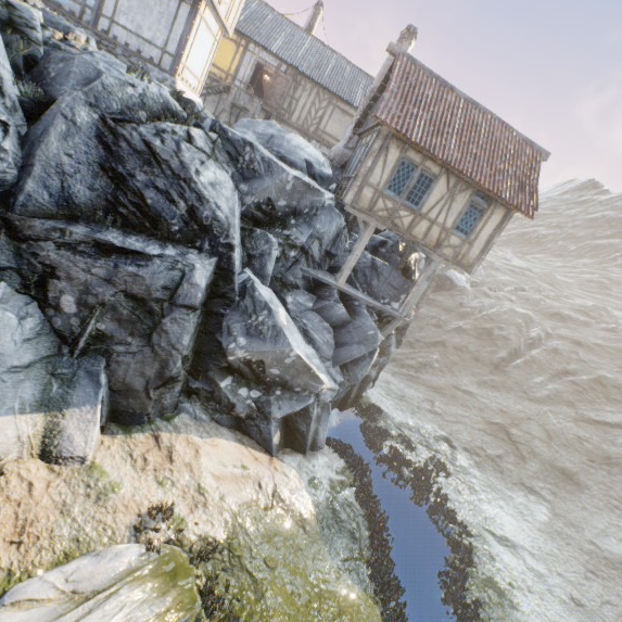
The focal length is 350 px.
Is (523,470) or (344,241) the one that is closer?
(344,241)

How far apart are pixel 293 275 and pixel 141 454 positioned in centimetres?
792

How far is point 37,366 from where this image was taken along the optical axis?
751cm

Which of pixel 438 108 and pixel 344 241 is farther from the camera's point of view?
pixel 344 241

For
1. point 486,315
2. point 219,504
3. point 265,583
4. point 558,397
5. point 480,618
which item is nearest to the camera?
point 265,583

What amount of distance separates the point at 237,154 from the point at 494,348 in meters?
30.2

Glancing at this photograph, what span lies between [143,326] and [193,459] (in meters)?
3.91

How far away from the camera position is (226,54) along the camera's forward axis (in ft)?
69.2

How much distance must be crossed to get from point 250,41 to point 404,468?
2596cm

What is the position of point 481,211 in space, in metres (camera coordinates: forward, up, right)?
(13.70, 4.02, 6.85)

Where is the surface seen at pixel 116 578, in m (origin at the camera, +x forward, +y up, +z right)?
(6.48, -4.82, -3.50)

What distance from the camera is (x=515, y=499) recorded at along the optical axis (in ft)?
59.6

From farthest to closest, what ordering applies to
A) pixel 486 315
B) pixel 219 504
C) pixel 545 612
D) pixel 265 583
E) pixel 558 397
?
pixel 486 315 → pixel 558 397 → pixel 545 612 → pixel 219 504 → pixel 265 583

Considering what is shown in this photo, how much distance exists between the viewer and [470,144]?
1332cm

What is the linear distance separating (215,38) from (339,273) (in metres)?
11.3

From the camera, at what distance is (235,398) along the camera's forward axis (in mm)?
11616

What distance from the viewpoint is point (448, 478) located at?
1804 centimetres

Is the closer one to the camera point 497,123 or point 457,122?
point 457,122

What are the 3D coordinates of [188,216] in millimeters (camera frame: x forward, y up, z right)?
(9349, 2552, -3284)

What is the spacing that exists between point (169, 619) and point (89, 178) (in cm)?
903

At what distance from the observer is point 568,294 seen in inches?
2038

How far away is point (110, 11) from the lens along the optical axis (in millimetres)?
12425

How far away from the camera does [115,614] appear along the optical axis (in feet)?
19.4
